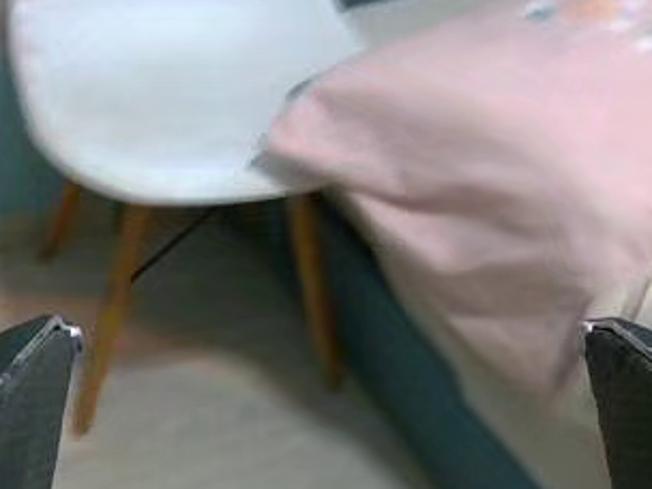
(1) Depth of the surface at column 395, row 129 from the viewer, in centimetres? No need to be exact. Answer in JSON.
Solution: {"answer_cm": 81}
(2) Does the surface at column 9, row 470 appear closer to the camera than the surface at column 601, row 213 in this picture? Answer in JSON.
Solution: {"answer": true}
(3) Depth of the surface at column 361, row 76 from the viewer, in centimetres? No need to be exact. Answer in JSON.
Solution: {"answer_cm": 83}
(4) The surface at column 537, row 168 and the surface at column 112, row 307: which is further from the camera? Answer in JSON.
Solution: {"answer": "surface at column 112, row 307"}
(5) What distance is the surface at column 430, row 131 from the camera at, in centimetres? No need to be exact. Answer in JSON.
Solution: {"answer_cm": 79}
